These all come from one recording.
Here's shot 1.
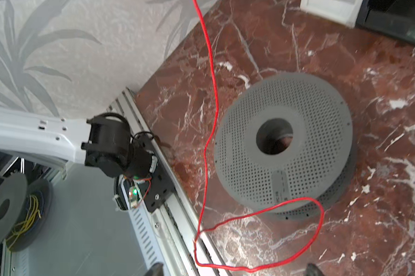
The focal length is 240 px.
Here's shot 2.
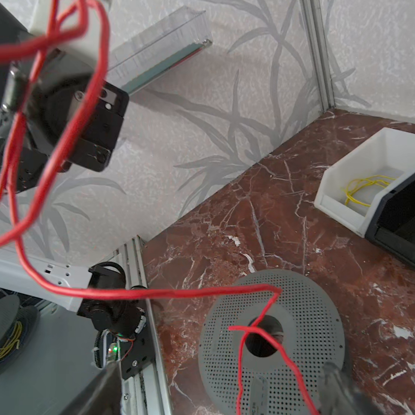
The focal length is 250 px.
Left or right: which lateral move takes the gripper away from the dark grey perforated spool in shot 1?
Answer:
left
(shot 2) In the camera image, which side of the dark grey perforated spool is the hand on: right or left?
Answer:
left
